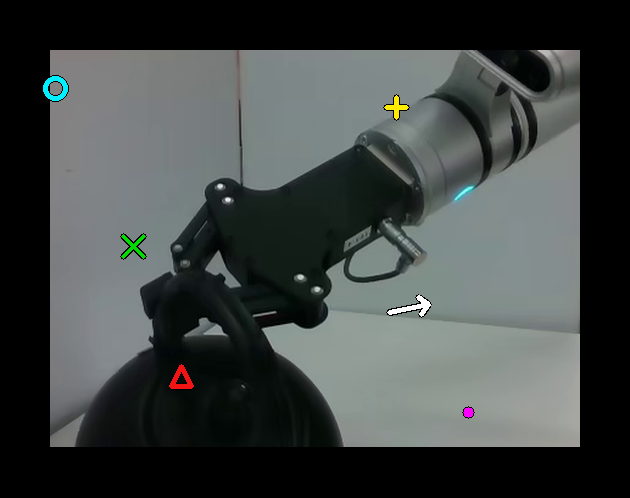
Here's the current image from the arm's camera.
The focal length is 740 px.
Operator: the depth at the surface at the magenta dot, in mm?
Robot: 632 mm
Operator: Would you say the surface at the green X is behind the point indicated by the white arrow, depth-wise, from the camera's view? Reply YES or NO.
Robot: NO
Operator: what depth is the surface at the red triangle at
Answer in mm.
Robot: 303 mm
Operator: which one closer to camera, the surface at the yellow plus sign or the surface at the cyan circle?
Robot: the surface at the cyan circle
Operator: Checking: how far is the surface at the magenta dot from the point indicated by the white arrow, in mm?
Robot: 267 mm
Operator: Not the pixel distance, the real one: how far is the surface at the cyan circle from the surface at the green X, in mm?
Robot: 175 mm
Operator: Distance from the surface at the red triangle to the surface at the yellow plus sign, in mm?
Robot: 606 mm
